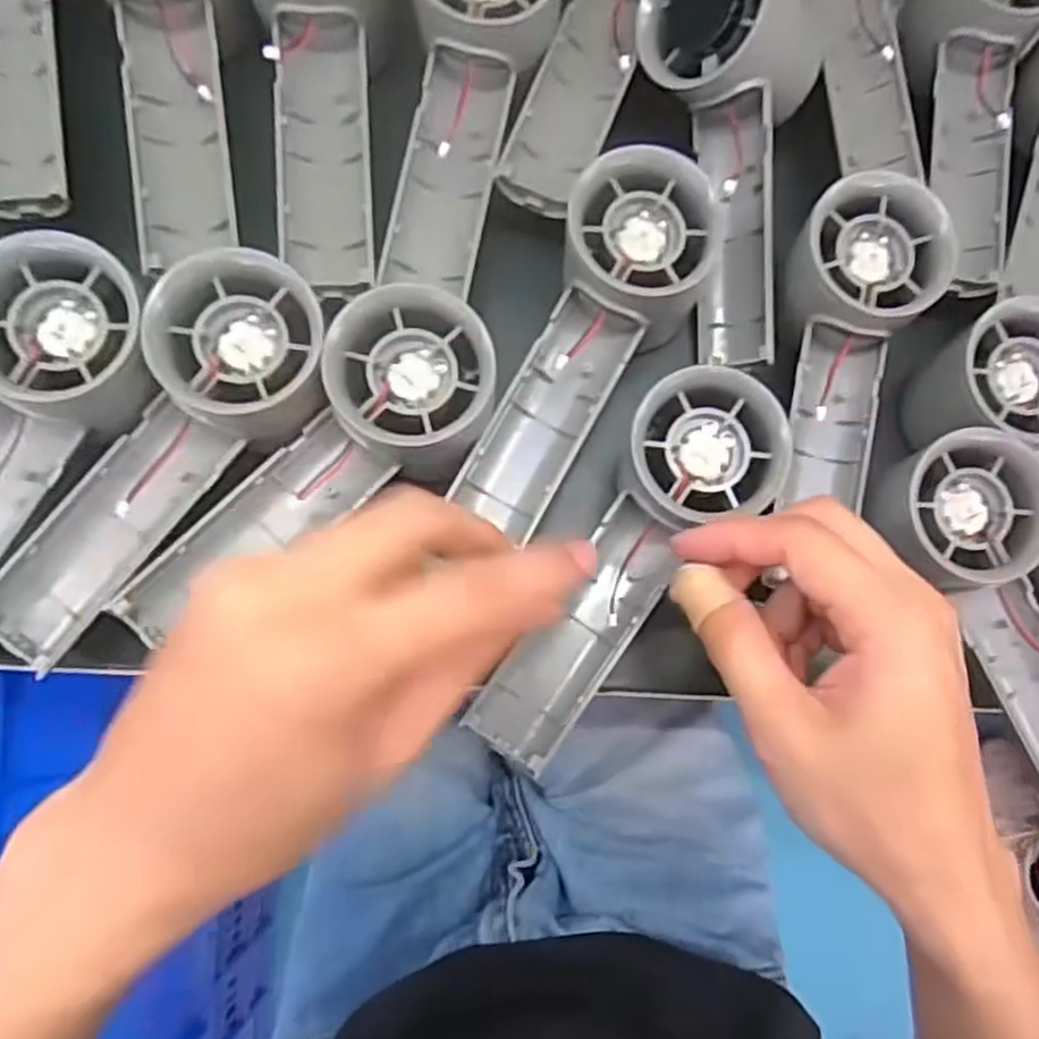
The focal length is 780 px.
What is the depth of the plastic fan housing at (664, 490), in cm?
29.0
